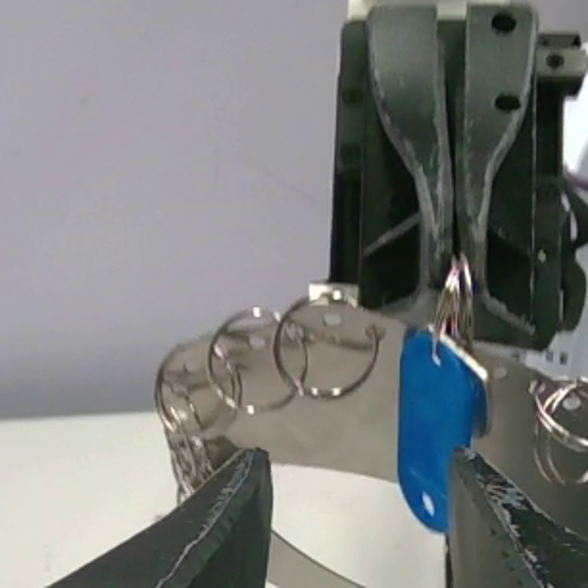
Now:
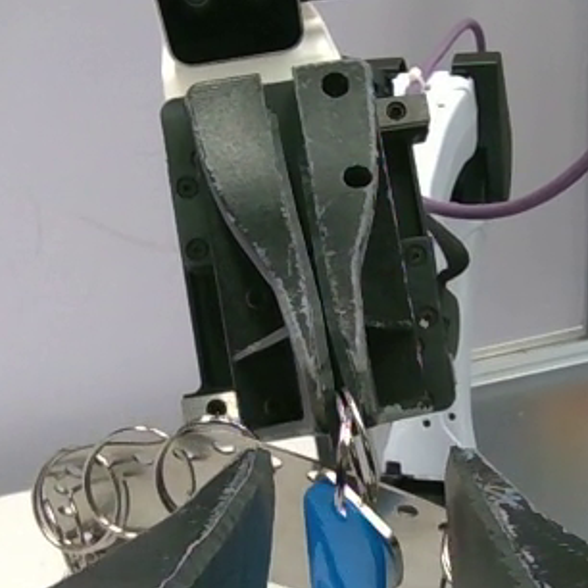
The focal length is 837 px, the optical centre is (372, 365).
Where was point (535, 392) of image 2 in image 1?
out of view
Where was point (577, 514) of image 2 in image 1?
out of view
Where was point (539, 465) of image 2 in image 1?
out of view
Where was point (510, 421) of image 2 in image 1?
out of view
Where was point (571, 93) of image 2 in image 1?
out of view
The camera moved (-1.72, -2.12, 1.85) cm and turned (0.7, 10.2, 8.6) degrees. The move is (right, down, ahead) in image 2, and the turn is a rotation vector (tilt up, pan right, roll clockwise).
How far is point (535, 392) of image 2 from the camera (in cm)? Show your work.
In image 1: out of view, so can't triangulate
Depth ≈ 86.3 cm
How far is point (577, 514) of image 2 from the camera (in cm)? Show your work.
In image 1: out of view, so can't triangulate
Depth ≈ 73.3 cm
